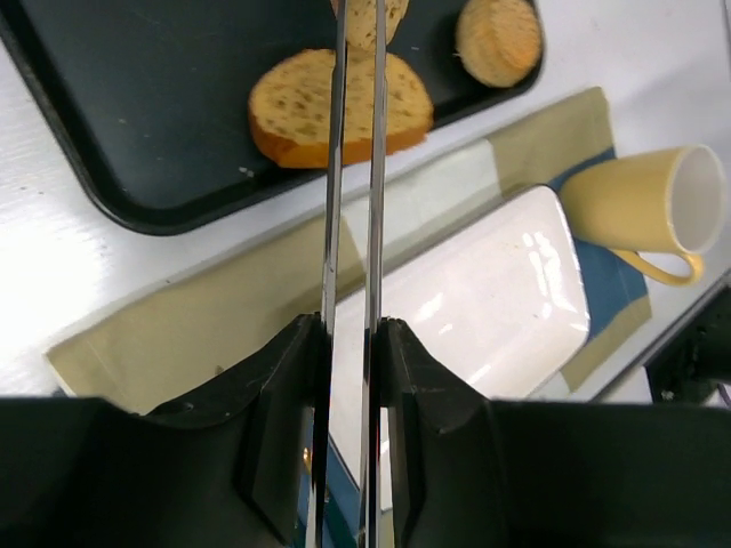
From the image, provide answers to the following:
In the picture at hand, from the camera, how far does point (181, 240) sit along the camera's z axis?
25.5 centimetres

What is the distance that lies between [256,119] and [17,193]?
123 millimetres

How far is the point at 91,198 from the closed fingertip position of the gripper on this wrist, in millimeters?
152

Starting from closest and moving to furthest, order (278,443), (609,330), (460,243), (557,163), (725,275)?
(278,443)
(460,243)
(557,163)
(609,330)
(725,275)

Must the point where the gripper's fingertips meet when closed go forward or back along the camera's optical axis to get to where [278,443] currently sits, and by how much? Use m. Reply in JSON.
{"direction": "back", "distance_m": 0.061}

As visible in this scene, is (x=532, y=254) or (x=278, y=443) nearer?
(x=278, y=443)

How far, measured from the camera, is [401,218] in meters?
0.313

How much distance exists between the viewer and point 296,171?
0.269m

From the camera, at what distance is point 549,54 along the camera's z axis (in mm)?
385

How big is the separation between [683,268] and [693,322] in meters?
0.067

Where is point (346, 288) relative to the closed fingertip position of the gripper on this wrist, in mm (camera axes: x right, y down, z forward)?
(-6, -10, 147)

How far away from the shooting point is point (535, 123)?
36.6cm

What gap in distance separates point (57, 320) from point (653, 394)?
0.555m

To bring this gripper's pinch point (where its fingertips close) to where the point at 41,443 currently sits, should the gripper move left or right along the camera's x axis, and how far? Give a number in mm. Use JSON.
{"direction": "left", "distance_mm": 17}

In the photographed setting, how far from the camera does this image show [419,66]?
1.054ft

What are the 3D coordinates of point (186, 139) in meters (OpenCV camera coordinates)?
(-0.101, -0.078, 0.252)

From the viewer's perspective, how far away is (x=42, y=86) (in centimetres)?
20.4

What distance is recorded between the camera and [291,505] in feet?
0.344

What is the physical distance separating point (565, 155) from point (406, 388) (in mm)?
371

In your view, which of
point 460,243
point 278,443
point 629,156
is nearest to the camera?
point 278,443

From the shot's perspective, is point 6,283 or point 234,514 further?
point 6,283

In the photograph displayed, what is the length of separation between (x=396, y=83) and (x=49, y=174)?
0.198 m

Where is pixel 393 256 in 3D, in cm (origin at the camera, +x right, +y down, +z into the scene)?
(1.9, -1.5, 31.3)

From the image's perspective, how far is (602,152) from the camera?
1.356 ft

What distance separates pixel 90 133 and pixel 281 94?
0.101 meters

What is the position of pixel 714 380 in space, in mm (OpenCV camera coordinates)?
(397, 117, 504)

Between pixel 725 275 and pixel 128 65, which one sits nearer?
pixel 128 65
